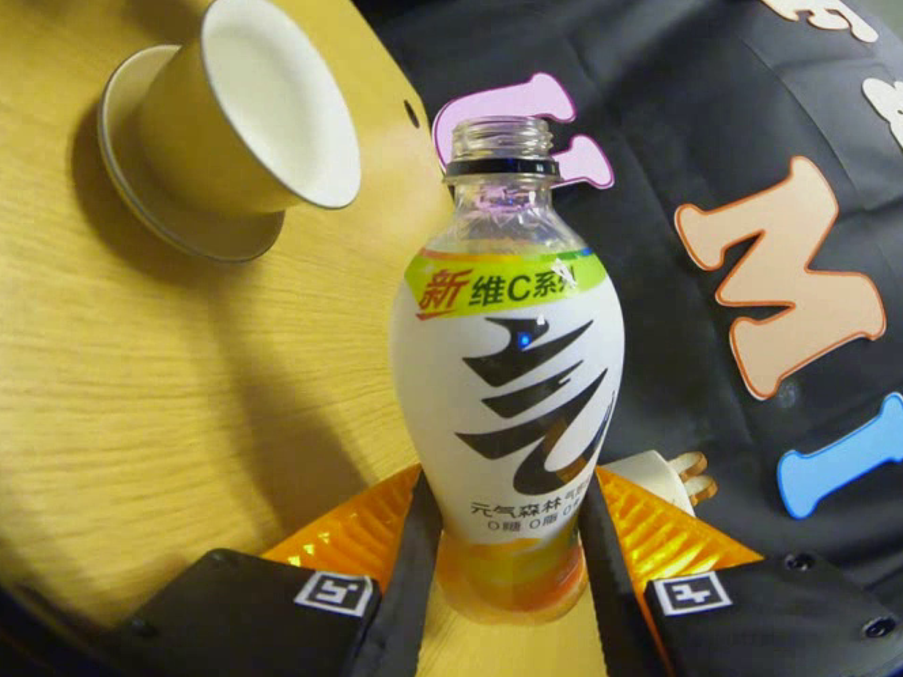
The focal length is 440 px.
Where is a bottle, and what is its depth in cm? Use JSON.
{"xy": [503, 305], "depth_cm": 8.6}
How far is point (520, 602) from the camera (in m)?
0.112
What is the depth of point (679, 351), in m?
0.652
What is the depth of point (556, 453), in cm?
9.4
